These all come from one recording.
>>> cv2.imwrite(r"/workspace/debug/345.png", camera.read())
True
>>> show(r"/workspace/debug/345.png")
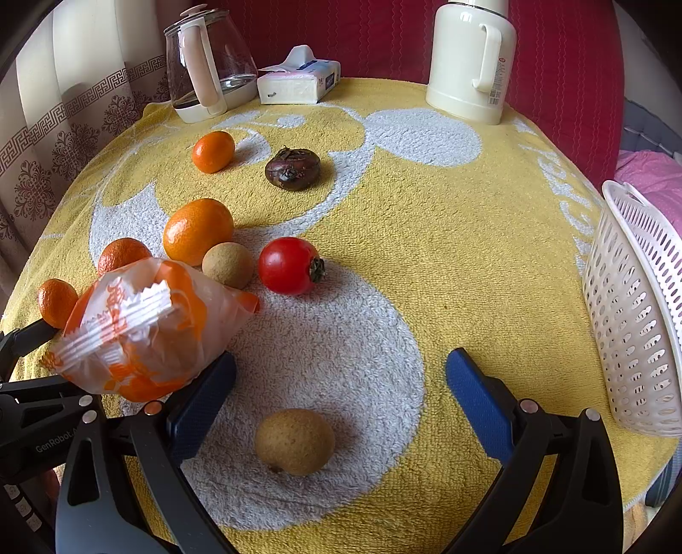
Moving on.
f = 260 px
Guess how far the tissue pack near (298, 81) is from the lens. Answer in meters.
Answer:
0.279m
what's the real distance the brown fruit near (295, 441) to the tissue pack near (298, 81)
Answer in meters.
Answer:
0.384m
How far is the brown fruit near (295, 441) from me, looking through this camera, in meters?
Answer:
0.073m
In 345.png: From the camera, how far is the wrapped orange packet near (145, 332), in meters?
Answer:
0.069m
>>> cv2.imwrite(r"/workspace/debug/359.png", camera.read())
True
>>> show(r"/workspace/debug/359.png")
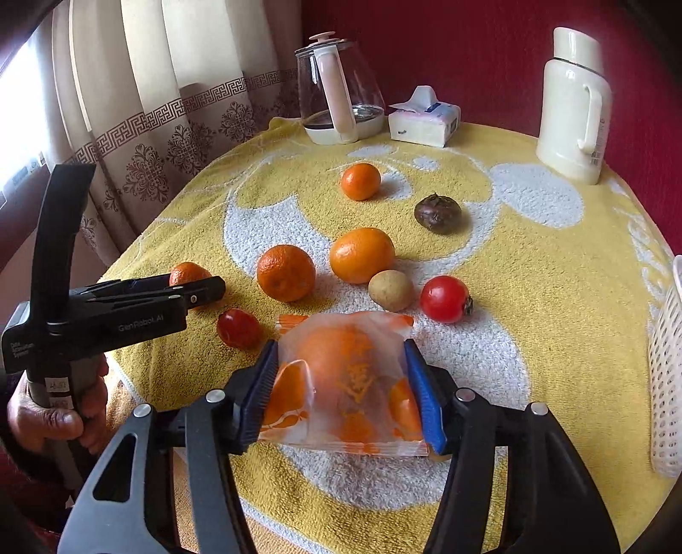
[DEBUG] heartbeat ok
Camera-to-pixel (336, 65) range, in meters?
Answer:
0.265m
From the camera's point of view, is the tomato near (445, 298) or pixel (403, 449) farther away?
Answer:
The tomato near (445, 298)
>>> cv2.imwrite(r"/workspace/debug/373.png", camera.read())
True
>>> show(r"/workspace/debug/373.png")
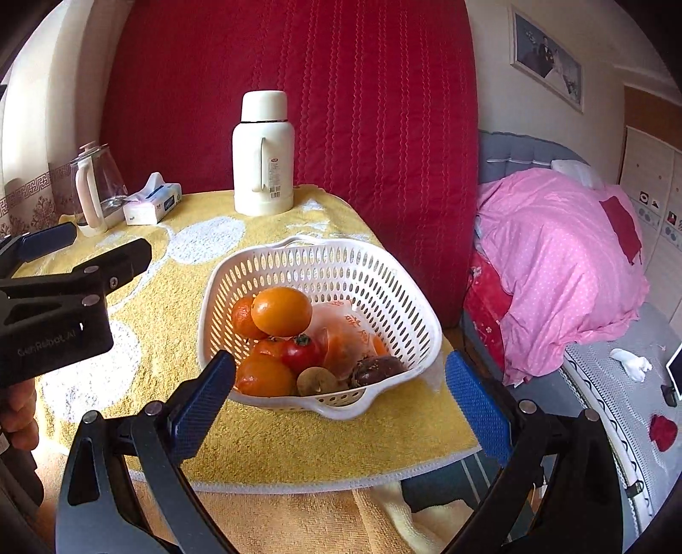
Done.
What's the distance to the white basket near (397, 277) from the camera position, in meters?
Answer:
0.230m
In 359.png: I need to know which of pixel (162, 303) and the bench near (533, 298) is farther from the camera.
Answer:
The bench near (533, 298)
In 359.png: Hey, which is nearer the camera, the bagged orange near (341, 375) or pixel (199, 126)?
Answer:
The bagged orange near (341, 375)
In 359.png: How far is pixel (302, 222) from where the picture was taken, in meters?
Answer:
0.254m
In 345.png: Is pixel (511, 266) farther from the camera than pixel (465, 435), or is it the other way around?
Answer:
Pixel (511, 266)
